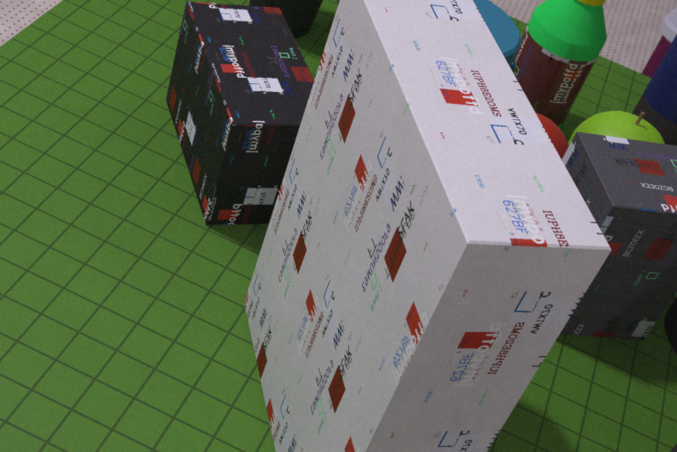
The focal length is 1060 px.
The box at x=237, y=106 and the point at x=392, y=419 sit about 9.9 inches from each other.
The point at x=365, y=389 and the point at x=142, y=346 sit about 7.0 inches from each other.
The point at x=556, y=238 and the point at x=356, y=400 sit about 4.7 inches from each other.
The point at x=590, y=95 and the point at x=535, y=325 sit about 21.2 inches from each other.
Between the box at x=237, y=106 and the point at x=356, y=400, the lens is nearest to the point at x=356, y=400.
